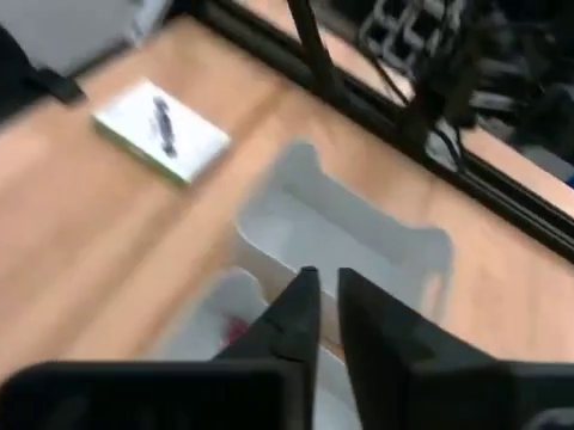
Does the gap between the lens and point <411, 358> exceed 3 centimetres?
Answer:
yes
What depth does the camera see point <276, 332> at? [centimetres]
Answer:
Roughly 6.7 centimetres from the viewpoint.
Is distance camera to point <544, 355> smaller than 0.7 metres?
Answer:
yes
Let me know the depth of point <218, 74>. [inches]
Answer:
Point <218, 74> sits about 19.8 inches away.
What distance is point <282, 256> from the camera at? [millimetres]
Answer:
Depth: 391 millimetres.
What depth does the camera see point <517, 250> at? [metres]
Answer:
It's about 0.537 metres away.
